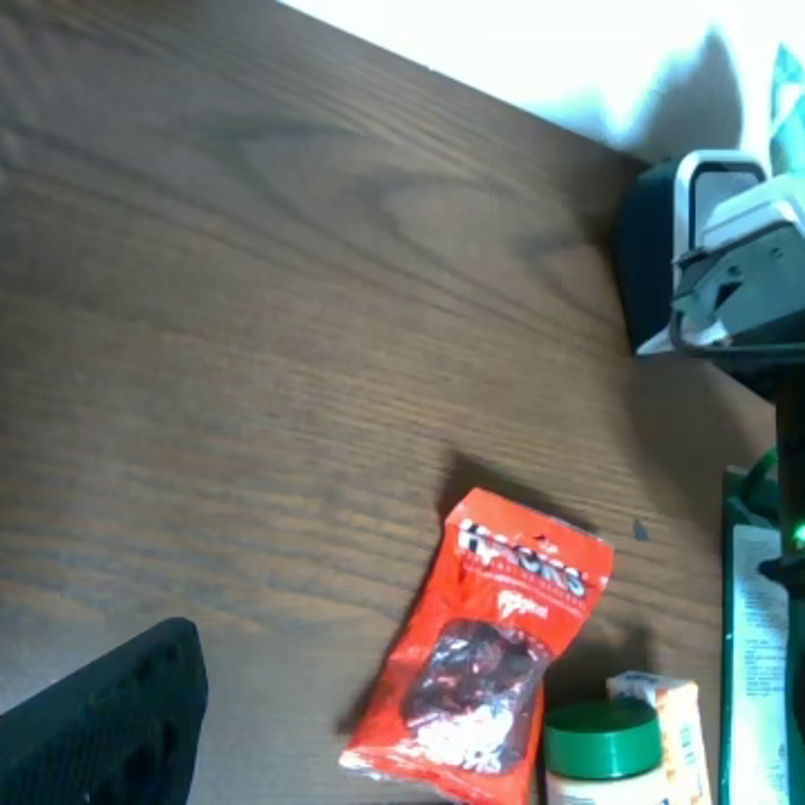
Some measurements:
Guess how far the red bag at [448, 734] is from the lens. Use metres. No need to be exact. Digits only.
0.37

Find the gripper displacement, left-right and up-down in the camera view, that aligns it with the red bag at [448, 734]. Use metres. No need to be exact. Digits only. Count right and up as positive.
-0.02, -0.24

